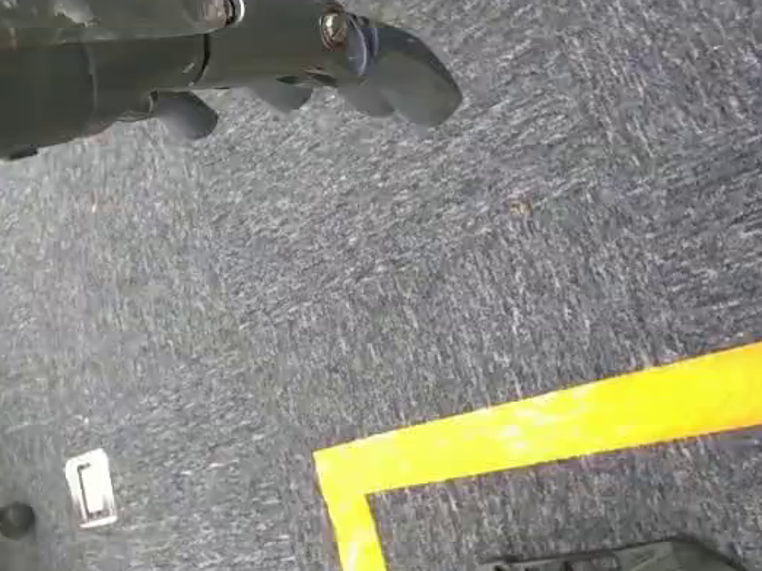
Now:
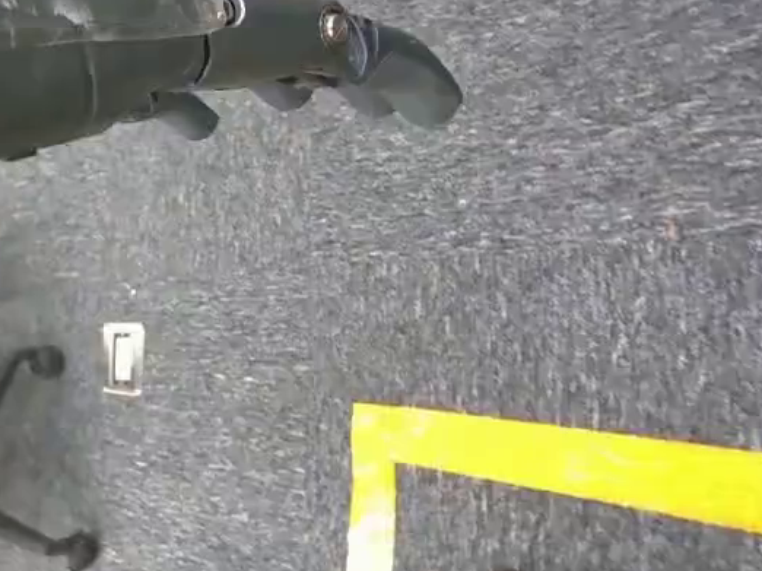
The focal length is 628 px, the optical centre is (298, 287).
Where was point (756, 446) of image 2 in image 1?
[647, 363]
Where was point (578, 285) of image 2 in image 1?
[466, 278]
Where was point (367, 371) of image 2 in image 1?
[316, 419]
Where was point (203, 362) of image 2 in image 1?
[168, 465]
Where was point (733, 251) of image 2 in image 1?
[573, 209]
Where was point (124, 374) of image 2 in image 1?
[96, 504]
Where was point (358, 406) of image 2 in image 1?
[318, 454]
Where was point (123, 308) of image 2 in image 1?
[80, 440]
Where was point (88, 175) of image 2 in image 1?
[19, 324]
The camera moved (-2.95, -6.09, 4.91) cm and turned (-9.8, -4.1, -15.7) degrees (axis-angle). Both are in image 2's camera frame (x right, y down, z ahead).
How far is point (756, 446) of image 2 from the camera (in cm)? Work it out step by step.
Match in image 1: (647, 363)
Lens distortion: too large to triangulate
Depth by eye ≈ 46.9 cm
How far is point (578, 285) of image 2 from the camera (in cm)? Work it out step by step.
Match in image 1: (466, 278)
Lens distortion: small
With the camera's turn undone = (466, 278) rotated by (9.8, 4.1, 15.7) degrees = (528, 223)
Disparity in y = 223 - 285 = -62 px
Pixels from centre = 223 - 287 = -64 px
Depth = (focal length × move down - pixels from centre × move ahead) / disparity = (628 × (-6.09) - (-64) × 4.91) / (-62) = (-3824.52 - (-314.24)) / (-62) = -3510.28 / (-62) = 56.6 cm
